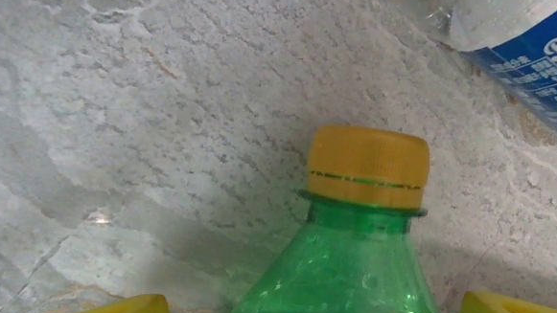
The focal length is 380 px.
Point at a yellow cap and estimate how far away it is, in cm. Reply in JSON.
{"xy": [367, 166], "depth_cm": 8.9}
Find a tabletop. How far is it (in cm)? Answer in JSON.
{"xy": [141, 115], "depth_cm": 10.1}
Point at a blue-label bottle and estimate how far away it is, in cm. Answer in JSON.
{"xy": [533, 29], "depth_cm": 7.2}
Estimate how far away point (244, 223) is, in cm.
11.3
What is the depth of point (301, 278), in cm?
9.0
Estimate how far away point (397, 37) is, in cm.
11.0
